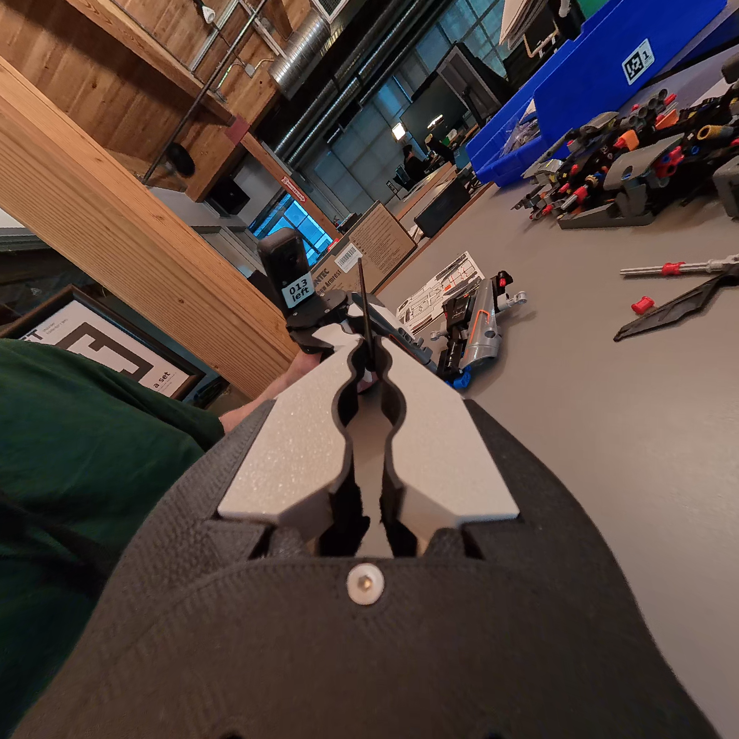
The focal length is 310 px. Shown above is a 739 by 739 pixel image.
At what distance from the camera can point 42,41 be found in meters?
2.337

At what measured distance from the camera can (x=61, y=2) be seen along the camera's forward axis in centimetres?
225.5

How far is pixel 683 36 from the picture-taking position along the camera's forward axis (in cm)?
41.2

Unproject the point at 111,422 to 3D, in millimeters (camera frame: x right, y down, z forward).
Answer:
(-255, 52, 307)

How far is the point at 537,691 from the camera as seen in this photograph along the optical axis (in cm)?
4.0

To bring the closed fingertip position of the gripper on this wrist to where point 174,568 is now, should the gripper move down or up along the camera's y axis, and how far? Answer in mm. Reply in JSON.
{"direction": "down", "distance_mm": 50}

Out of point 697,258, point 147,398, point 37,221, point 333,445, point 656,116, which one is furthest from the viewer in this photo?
point 37,221

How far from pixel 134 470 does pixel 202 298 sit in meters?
0.490

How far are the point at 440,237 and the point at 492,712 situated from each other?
30.16 inches

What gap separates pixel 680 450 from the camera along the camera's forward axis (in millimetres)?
125

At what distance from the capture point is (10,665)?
0.171 metres

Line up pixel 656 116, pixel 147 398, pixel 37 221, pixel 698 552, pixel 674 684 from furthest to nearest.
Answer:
pixel 37 221
pixel 147 398
pixel 656 116
pixel 698 552
pixel 674 684

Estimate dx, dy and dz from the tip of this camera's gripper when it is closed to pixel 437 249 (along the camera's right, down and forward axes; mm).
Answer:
(143, -237, 497)

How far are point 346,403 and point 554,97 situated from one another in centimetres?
54.4

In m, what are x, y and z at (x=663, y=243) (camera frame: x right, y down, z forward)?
(0.197, -0.084, 0.208)

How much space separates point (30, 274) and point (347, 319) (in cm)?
325.5

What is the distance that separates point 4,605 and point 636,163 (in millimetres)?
487

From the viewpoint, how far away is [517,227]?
1.350 ft

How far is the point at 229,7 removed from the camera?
3328 millimetres

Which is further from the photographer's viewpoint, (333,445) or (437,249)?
(437,249)

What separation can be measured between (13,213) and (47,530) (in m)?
0.733

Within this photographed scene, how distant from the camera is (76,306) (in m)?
0.638

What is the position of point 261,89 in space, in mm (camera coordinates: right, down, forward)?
(-1478, -3840, 4246)

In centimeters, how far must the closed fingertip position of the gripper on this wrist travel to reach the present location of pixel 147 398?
36.6

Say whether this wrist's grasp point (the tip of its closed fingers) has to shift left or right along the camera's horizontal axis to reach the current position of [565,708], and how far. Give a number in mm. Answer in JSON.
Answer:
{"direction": "right", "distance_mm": 24}

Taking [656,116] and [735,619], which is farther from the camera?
[656,116]
